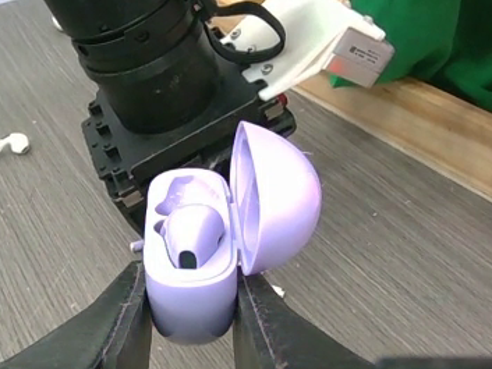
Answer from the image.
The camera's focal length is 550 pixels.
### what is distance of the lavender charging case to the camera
4.6 inches

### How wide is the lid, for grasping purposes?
0.8 inches

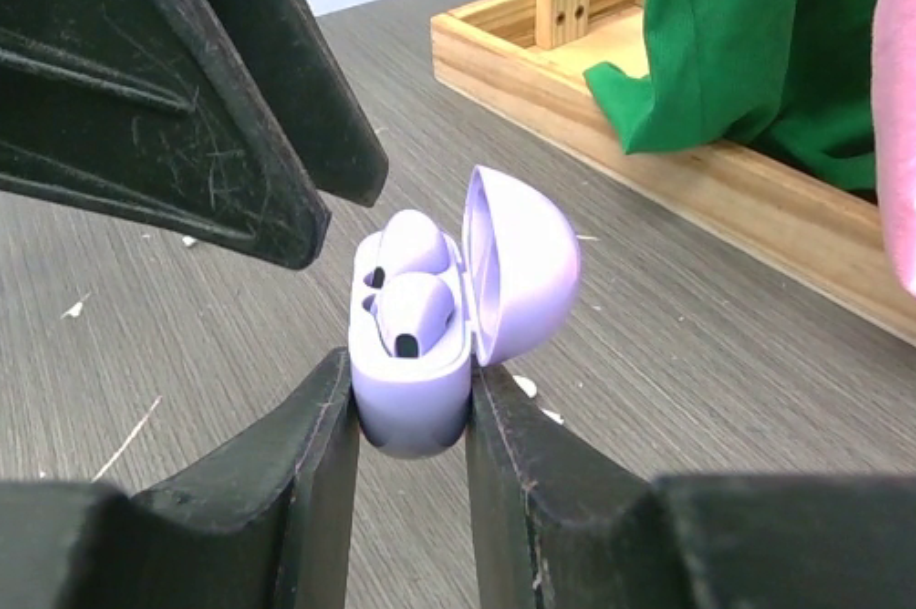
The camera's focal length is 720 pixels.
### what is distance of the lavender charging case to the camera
4.4 inches

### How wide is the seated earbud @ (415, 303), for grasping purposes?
0.5 inches

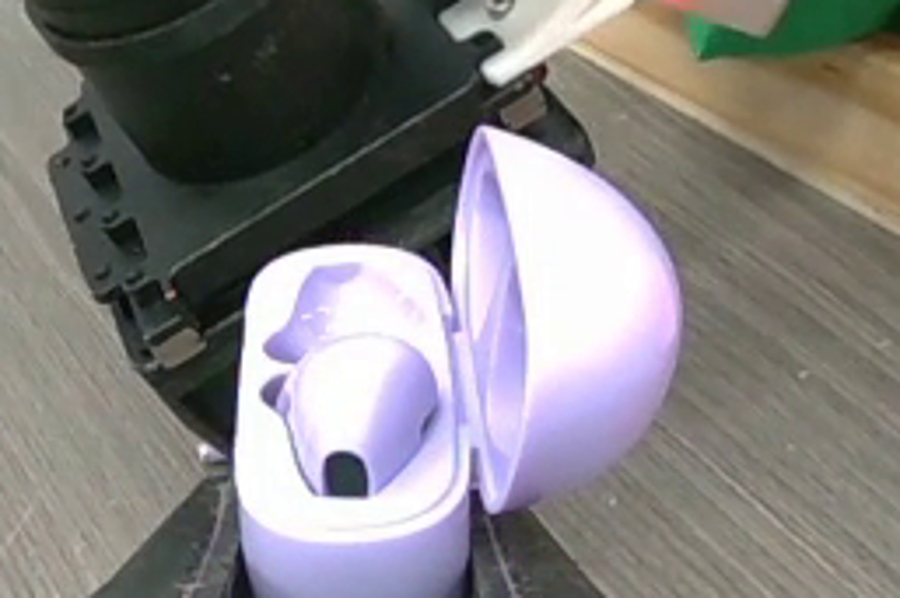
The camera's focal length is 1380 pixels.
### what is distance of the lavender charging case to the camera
4.6 inches

